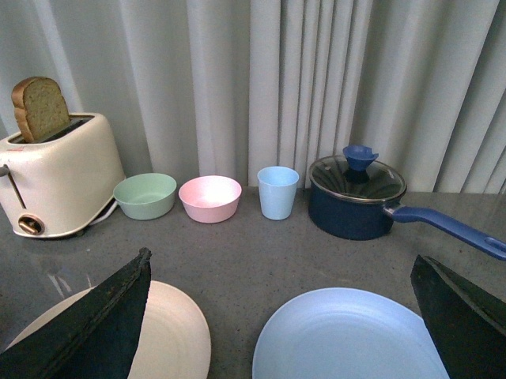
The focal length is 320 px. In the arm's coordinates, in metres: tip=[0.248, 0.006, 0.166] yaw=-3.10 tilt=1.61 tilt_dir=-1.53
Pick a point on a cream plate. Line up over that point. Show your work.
Cream plate: at (175, 343)
Spot straight below the gripper: below the picture
Gap right in the picture: about -0.105 m
Gap up in the picture: about 0.157 m
Picture right, in the arm's axes = (cos(yaw), sin(yaw)) = (cos(-3.10), sin(-3.10)) = (-0.999, -0.042)
Picture up, in the arm's axes = (-sin(yaw), cos(yaw)) = (0.042, -0.999)
Move = gap right * picture right + gap up * picture up = -0.105 * (-0.999, -0.042) + 0.157 * (0.042, -0.999) = (0.111, -0.152) m
Target = tip + move = (0.248, 0.006) + (0.111, -0.152) = (0.359, -0.146) m
Distance to move = sqrt(0.111^2 + (-0.152)^2) = 0.188 m
Lined up before moving (within 0.02 m)? 0.188 >= 0.02, so no
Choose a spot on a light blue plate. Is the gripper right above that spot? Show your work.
Light blue plate: at (349, 333)
Spot straight below the gripper: below the picture
Gap right in the picture: about 0.100 m
Gap up in the picture: about 0.177 m
Picture right, in the arm's axes = (cos(yaw), sin(yaw)) = (cos(-3.10), sin(-3.10)) = (-0.999, -0.042)
Picture up, in the arm's axes = (-sin(yaw), cos(yaw)) = (0.042, -0.999)
Move = gap right * picture right + gap up * picture up = 0.100 * (-0.999, -0.042) + 0.177 * (0.042, -0.999) = (-0.092, -0.181) m
Target = tip + move = (0.248, 0.006) + (-0.092, -0.181) = (0.156, -0.175) m
Distance to move = sqrt((-0.092)^2 + (-0.181)^2) = 0.203 m
Lined up (within 0.02 m)? 0.203 >= 0.02, so no
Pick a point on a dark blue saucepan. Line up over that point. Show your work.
Dark blue saucepan: at (357, 191)
Spot straight below the gripper: below the picture
Gap right in the picture: about 0.158 m
Gap up in the picture: about 0.379 m
Picture right, in the arm's axes = (cos(yaw), sin(yaw)) = (cos(-3.10), sin(-3.10)) = (-0.999, -0.042)
Picture up, in the arm's axes = (-sin(yaw), cos(yaw)) = (0.042, -0.999)
Move = gap right * picture right + gap up * picture up = 0.158 * (-0.999, -0.042) + 0.379 * (0.042, -0.999) = (-0.142, -0.385) m
Target = tip + move = (0.248, 0.006) + (-0.142, -0.385) = (0.106, -0.379) m
Distance to move = sqrt((-0.142)^2 + (-0.385)^2) = 0.410 m
Lined up before moving (within 0.02 m)? 0.410 >= 0.02, so no
